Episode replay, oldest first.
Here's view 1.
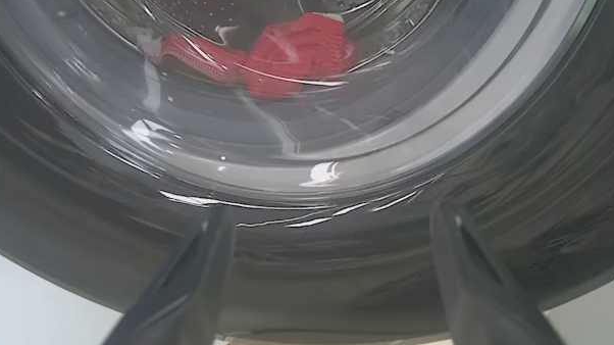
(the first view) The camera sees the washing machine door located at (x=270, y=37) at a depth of 0.377 m.
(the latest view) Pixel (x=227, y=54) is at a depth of 0.377 m.
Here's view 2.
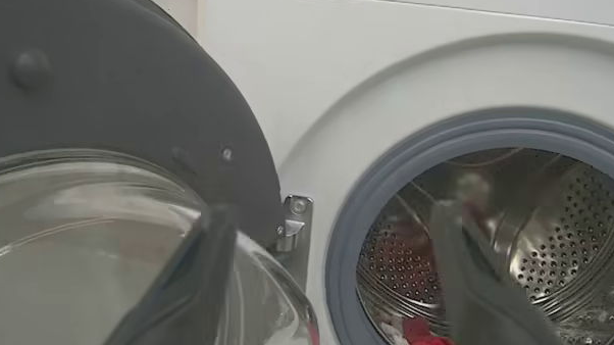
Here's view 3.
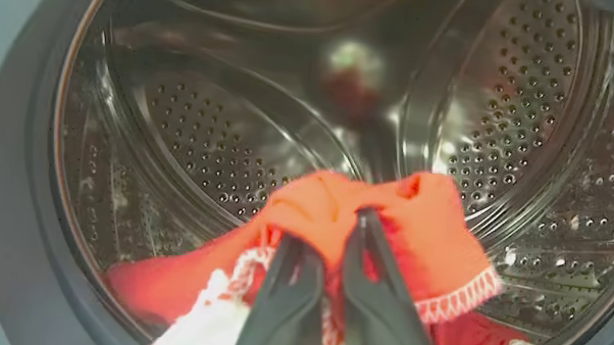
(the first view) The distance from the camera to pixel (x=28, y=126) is 0.295 m.
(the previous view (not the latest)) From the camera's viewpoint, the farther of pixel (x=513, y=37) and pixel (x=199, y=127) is pixel (x=513, y=37).
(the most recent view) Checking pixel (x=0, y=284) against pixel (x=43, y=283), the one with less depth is pixel (x=0, y=284).
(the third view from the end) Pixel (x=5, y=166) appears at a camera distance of 0.292 m.
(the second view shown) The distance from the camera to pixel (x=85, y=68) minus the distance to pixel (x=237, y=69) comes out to -0.223 m.
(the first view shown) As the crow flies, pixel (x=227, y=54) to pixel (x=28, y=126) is 0.146 m.
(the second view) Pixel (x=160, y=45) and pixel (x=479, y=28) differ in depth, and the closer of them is pixel (x=160, y=45).
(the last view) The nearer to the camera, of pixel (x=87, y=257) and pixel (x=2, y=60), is pixel (x=2, y=60).
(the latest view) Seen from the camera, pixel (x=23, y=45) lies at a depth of 0.167 m.
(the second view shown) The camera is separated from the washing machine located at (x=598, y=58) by 0.386 m.
